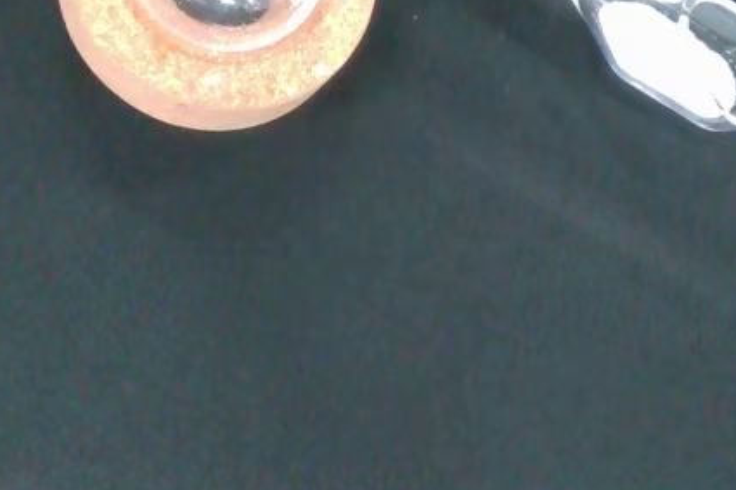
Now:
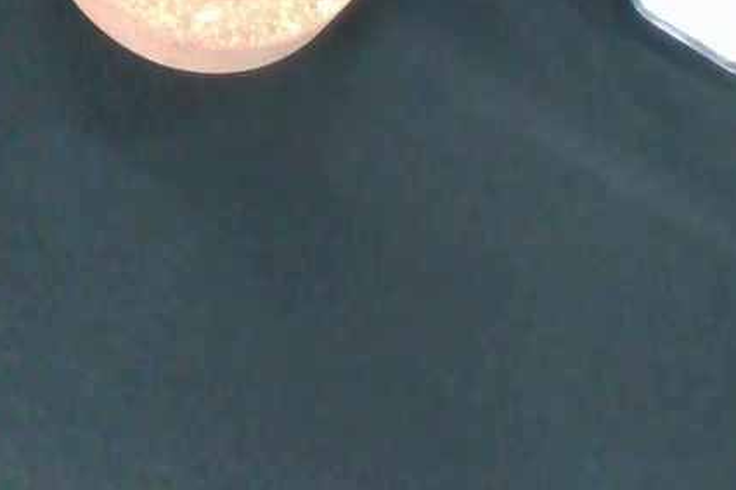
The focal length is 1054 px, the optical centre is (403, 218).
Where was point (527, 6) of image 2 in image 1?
[509, 66]
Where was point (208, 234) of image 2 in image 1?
[211, 281]
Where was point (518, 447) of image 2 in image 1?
[504, 483]
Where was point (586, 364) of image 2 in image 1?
[568, 403]
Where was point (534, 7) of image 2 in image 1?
[516, 68]
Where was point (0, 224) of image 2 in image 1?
[18, 272]
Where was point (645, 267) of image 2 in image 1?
[623, 311]
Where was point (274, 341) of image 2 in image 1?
[272, 382]
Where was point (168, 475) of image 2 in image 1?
out of view
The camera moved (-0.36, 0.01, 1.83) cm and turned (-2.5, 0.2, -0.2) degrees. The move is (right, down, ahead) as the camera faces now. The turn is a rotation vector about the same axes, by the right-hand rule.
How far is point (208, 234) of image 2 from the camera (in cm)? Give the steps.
In image 1: (211, 281)
Lens distortion: small
Without the rotation = (211, 281) rotated by (2.5, -0.2, 0.2) degrees = (207, 234)
Shift in x = 207 - 208 = -1 px, too small to triangulate
Depth ~ 26.1 cm
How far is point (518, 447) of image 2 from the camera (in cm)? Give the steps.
In image 1: (504, 483)
Lens distortion: small
Without the rotation = (504, 483) rotated by (2.5, -0.2, 0.2) degrees = (498, 435)
Shift in x = 498 - 518 = -20 px
Pixels from centre = 498 - 403 = 95 px
Depth = (focal length * move right - pixels from centre * move ahead) / shift = (1054 * (-0.36) - 95 * 1.83) / (-20) = (-379.44 - 173.85) / (-20) = -553.29 / (-20) = 27.7 cm
